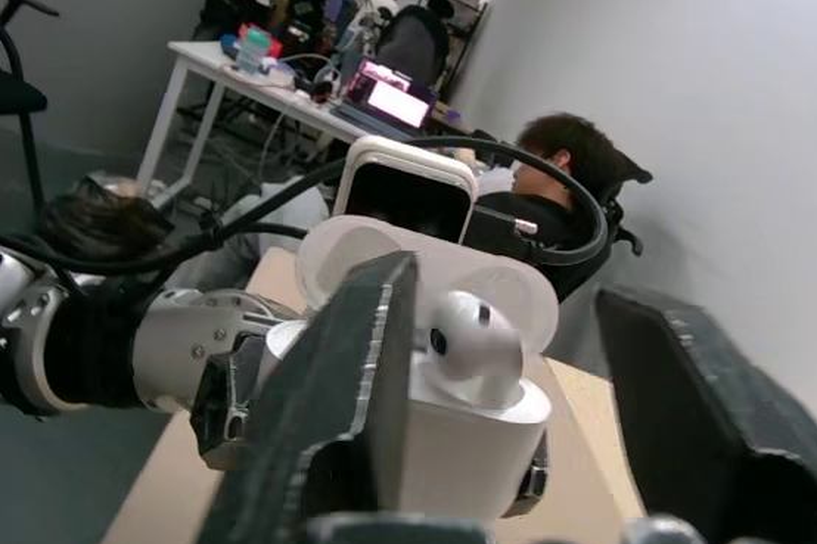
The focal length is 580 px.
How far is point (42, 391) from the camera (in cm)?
27.6
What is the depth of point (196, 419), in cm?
15.8
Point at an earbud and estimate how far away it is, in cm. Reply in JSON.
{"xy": [477, 353], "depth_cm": 11.7}
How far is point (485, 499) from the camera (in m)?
0.131
